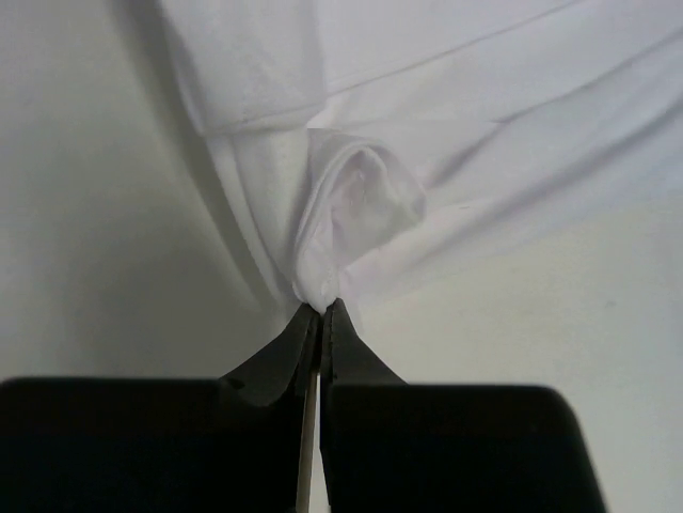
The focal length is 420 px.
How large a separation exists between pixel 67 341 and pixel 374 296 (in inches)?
5.06

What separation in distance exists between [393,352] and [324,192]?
0.283ft

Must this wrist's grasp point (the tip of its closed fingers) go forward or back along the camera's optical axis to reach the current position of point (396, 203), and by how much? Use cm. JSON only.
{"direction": "forward", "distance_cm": 2.3}

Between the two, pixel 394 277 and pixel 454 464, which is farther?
pixel 394 277

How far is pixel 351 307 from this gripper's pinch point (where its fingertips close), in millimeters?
36

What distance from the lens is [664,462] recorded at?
0.849 ft

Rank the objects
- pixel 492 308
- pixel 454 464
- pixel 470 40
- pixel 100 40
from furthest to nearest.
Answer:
pixel 492 308 → pixel 470 40 → pixel 100 40 → pixel 454 464

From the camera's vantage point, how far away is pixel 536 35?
185 millimetres

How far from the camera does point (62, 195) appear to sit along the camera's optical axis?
15.7cm

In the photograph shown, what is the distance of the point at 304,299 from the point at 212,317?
59 millimetres

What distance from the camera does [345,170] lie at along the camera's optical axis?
0.16m

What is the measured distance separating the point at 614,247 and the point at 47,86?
0.26m

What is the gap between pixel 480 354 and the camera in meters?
0.21

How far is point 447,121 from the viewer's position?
0.600ft

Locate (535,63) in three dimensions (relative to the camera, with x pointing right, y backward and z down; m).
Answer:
(0.087, -0.187, -0.090)

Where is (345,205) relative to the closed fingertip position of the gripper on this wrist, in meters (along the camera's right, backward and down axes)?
(0.008, -0.019, -0.039)

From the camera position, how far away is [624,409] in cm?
24.3

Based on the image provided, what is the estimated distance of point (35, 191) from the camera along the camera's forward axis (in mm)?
154

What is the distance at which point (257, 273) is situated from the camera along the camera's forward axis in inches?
7.04

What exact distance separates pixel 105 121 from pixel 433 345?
17.1 cm

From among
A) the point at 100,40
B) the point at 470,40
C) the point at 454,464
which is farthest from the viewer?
the point at 470,40

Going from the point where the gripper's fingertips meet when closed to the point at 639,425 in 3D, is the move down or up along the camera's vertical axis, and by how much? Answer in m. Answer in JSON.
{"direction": "down", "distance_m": 0.081}

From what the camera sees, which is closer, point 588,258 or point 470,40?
point 470,40

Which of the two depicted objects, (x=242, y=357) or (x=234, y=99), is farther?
(x=242, y=357)

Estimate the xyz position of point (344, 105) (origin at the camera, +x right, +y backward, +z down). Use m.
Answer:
(0.001, -0.171, -0.065)

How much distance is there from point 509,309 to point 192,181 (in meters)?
0.16

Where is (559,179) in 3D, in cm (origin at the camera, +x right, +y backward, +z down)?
(10.4, -19.8, -4.0)
